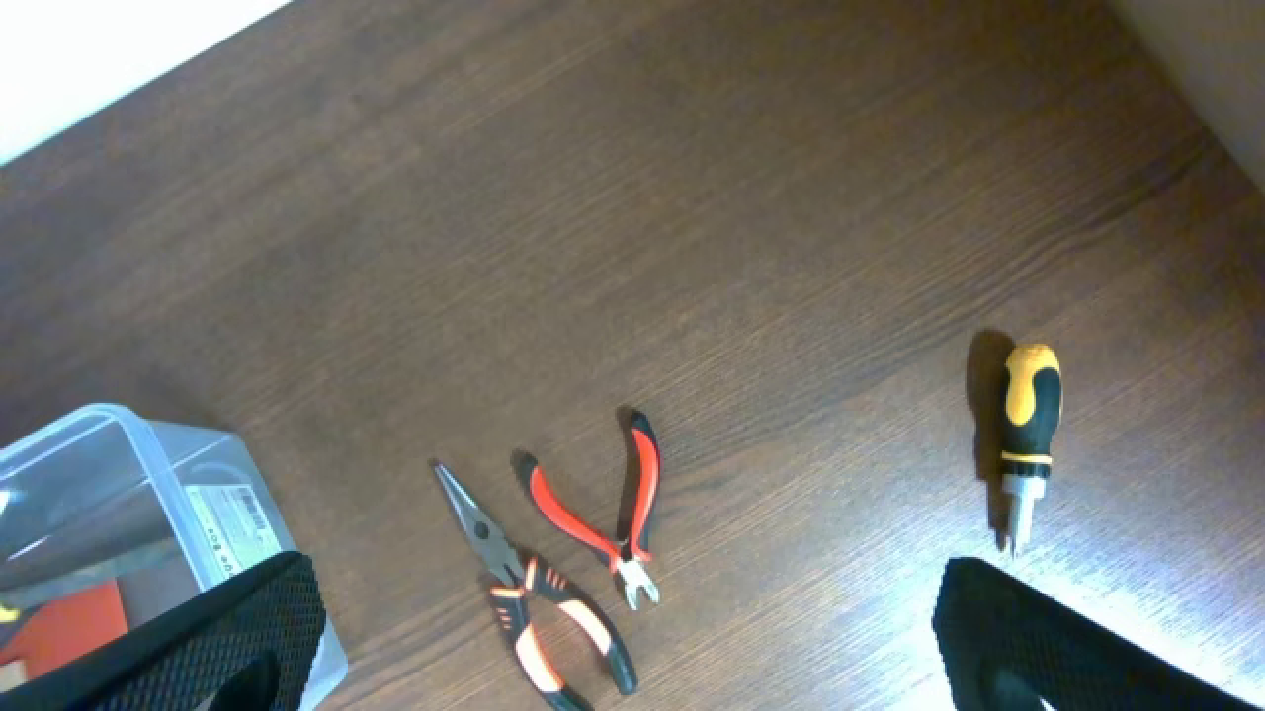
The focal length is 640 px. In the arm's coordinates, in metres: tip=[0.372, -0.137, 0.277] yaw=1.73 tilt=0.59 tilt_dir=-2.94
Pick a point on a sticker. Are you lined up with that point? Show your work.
Sticker: at (244, 528)
Going straight down, the gripper lands at: (641, 492)
Offset right in the picture ≈ -0.202 m
Offset up in the picture ≈ -0.018 m
Picture right, in the arm's axes = (cos(yaw), sin(yaw)) = (cos(1.73), sin(1.73)) = (-0.159, 0.987)
Picture up, in the arm's axes = (-sin(yaw), cos(yaw)) = (-0.987, -0.159)
Move = offset right × picture right + offset up × picture up = -0.202 × (-0.159, 0.987) + (-0.018) × (-0.987, -0.159) = (0.050, -0.197) m
Target = tip + move = (0.372, -0.137) + (0.050, -0.197) = (0.422, -0.334) m
Distance to move = √(0.050² + (-0.197)²) = 0.203 m
Lined up (within 0.02 m)? 0.203 ≥ 0.02, so no
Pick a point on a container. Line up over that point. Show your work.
Container: at (188, 459)
Going straight down, the gripper lands at: (641, 492)
Offset right in the picture ≈ -0.223 m
Offset up in the picture ≈ 0.017 m
Picture right, in the arm's axes = (cos(yaw), sin(yaw)) = (cos(1.73), sin(1.73)) = (-0.159, 0.987)
Picture up, in the arm's axes = (-sin(yaw), cos(yaw)) = (-0.987, -0.159)
Move = offset right × picture right + offset up × picture up = -0.223 × (-0.159, 0.987) + 0.017 × (-0.987, -0.159) = (0.019, -0.223) m
Target = tip + move = (0.372, -0.137) + (0.019, -0.223) = (0.391, -0.360) m
Distance to move = √(0.019² + (-0.223)²) = 0.224 m
Lined up before moving (within 0.02 m)? 0.224 ≥ 0.02, so no
